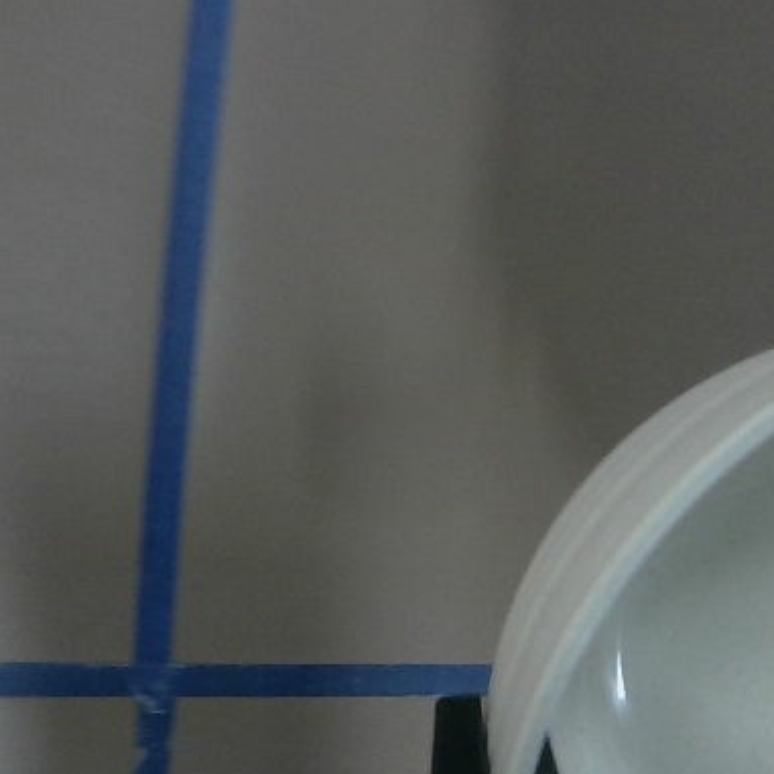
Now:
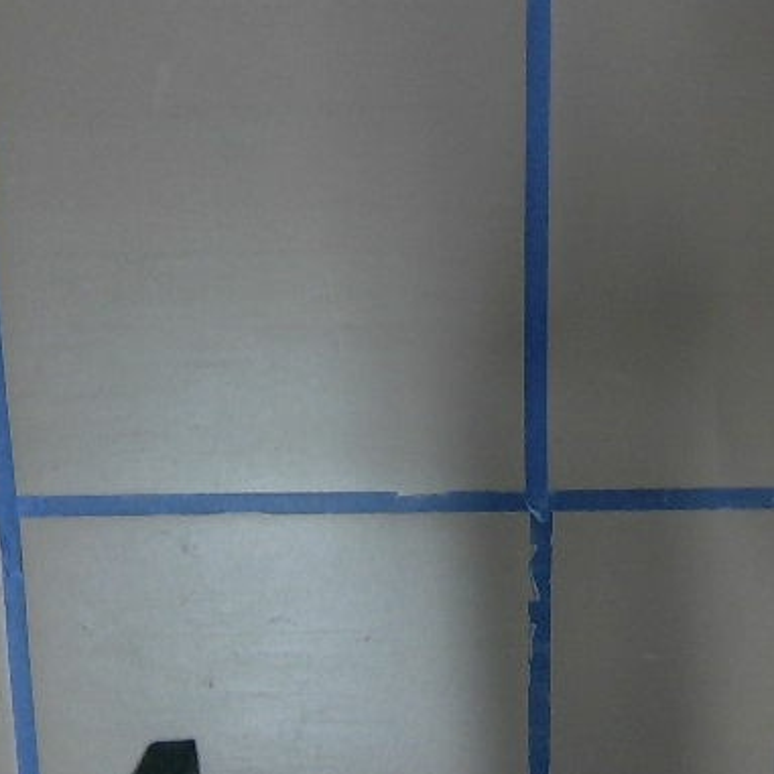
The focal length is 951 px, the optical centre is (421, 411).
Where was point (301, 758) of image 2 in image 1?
out of view
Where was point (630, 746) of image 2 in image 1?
out of view
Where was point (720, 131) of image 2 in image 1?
[498, 222]
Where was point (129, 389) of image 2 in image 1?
out of view
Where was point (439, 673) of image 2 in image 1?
out of view
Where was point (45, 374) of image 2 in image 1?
out of view
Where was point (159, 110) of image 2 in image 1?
out of view
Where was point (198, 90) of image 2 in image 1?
out of view
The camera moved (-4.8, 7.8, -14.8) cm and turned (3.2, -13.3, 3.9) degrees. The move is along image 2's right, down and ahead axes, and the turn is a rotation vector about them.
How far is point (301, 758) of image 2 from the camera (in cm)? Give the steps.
In image 1: out of view, so can't triangulate
Depth ≈ 45.8 cm
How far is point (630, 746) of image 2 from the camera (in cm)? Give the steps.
In image 1: out of view, so can't triangulate
Depth ≈ 45.5 cm
